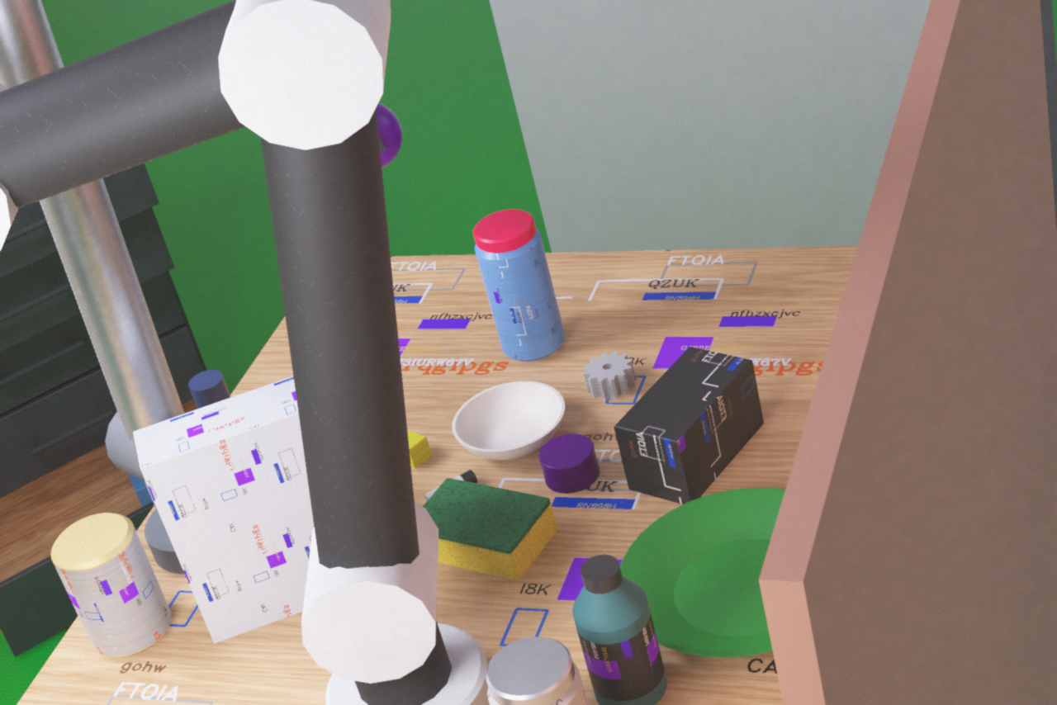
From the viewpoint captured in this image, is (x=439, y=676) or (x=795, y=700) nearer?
(x=795, y=700)

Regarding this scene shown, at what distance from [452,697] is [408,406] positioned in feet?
1.53

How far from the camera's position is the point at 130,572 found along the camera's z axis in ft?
5.24

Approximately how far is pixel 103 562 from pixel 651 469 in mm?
478

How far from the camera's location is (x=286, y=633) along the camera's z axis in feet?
5.30

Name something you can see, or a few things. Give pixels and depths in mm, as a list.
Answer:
- bowl [509,419]: 1798 mm
- gear [609,376]: 1788 mm

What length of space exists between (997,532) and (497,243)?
1.936 ft

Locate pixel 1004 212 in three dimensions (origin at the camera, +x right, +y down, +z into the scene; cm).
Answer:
(37.8, -11.1, 147.8)

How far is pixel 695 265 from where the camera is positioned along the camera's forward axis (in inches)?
77.30

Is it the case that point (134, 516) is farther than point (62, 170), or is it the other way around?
point (134, 516)

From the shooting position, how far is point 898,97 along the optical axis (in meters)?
3.29

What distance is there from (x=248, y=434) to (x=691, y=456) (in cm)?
38.3

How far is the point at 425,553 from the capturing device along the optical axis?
55.88 inches

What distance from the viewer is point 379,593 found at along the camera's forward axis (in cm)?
136.5

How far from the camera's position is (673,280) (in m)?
1.95

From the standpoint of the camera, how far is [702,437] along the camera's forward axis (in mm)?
1627

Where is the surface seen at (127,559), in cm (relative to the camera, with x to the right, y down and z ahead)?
(-34.3, 17.7, 159.2)

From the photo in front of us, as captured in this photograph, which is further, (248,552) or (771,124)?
(771,124)
